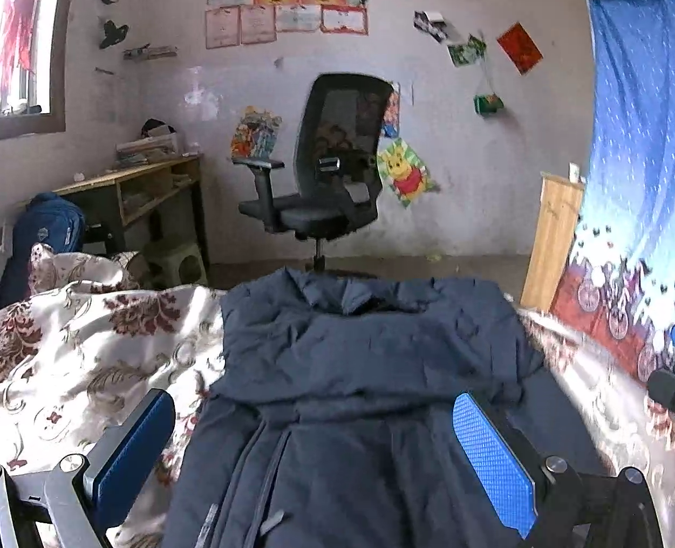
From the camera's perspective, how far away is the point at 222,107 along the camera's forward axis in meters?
1.623

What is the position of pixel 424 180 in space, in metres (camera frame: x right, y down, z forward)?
(0.544, -0.583, 1.964)

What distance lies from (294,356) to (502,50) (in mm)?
2353

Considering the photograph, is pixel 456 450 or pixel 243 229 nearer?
pixel 456 450

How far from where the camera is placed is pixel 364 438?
0.313m

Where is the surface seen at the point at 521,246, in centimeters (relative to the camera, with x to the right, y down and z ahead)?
(138.9, -22.6, 222.2)

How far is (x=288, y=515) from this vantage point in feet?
0.668

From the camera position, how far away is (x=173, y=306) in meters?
0.541

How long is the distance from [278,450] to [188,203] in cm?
183.4

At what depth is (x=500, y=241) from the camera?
86.18 inches

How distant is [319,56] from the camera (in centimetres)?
158.6

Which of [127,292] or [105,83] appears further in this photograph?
[105,83]

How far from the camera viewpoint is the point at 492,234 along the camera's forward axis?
7.091ft

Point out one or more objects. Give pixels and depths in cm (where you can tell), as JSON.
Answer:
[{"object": "blue curtain", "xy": [660, 176]}, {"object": "wooden desk", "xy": [136, 192], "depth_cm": 93.7}, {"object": "floral bedspread", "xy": [66, 364], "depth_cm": 32.0}, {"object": "dark navy padded jacket", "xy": [363, 391], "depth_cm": 35.4}, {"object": "blue backpack", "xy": [50, 230], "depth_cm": 60.5}, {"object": "black office chair", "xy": [325, 192], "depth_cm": 108.9}]

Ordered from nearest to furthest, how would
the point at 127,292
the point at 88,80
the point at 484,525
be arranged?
the point at 484,525 → the point at 127,292 → the point at 88,80

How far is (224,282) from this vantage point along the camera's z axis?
1.739 m

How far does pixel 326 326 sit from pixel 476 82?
6.664 ft

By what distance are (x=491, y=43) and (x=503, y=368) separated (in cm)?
222.0
